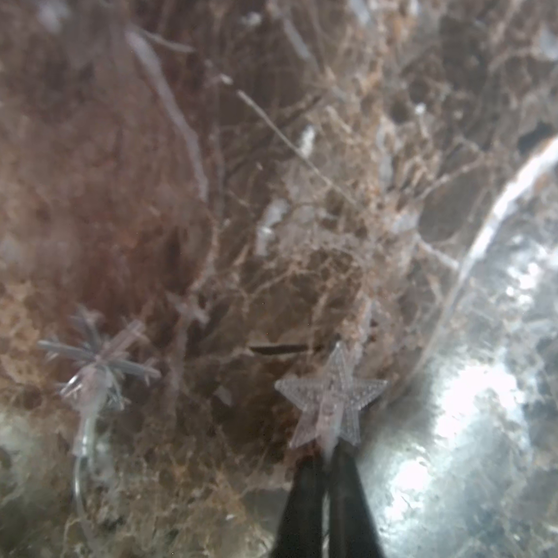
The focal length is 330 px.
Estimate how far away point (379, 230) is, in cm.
8.4
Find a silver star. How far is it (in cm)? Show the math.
Location: (331, 397)
Endpoints: (315, 378), (358, 444)
Span in pixels = √((358 - 315)² + (444 - 378)²) = 79 px
Real span ≈ 2.2 cm
Distance = focal length × real span / span in pixels = 330 × 2.2 / 79 = 9.2 cm
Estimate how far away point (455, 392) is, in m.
0.091
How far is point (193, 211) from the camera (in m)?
0.087
